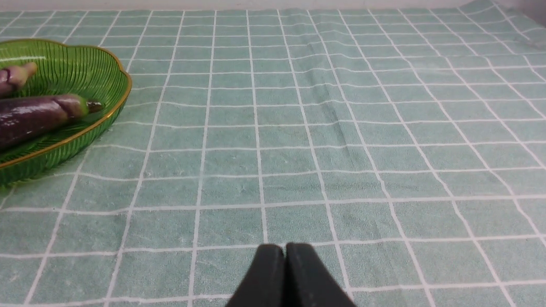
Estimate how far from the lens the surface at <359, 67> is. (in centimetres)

Roughly 56.3 centimetres

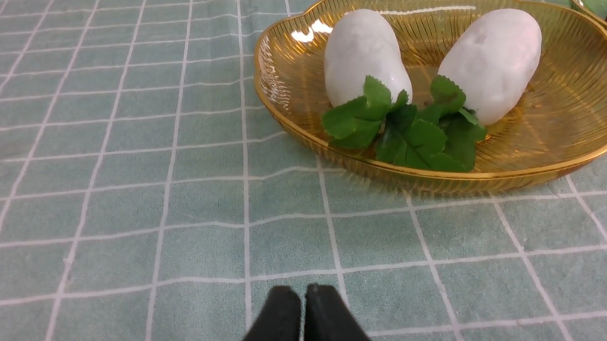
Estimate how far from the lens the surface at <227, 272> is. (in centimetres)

Roughly 27.6 centimetres

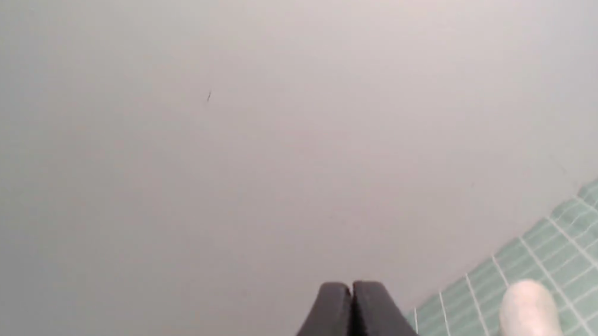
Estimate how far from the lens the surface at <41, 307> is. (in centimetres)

Roughly 74.3 centimetres

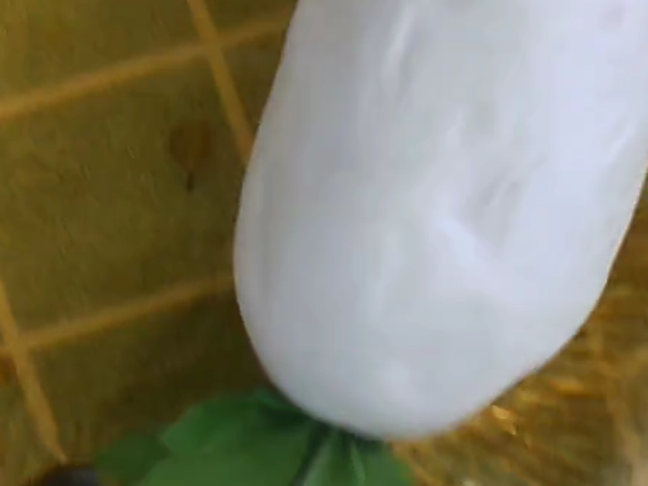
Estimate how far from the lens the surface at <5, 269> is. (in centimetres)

Roughly 22.5 centimetres

